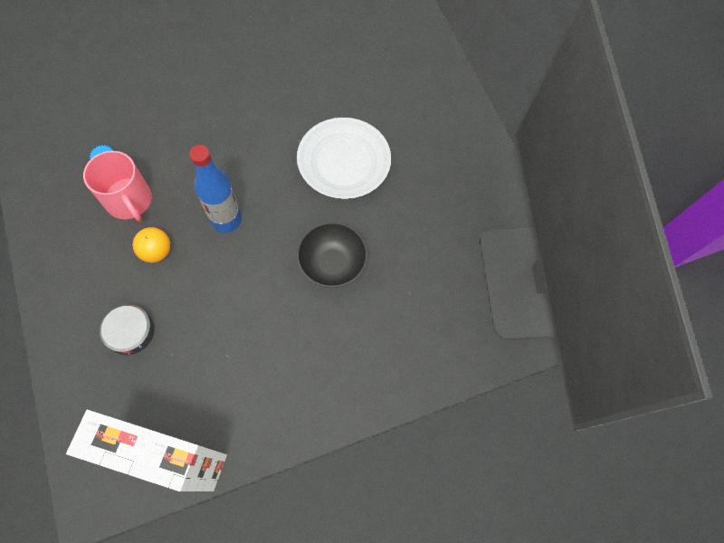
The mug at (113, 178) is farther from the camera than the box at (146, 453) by 36.2 centimetres.
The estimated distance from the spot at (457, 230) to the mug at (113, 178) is 67.9 centimetres.
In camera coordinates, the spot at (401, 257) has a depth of 108.8 centimetres.
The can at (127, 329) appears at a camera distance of 97.9 centimetres.
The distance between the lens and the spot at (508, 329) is 103.4 centimetres.
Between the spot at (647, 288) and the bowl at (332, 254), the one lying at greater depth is the bowl at (332, 254).
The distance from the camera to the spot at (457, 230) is 111.3 centimetres.
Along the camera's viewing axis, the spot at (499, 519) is 172.0 centimetres out.
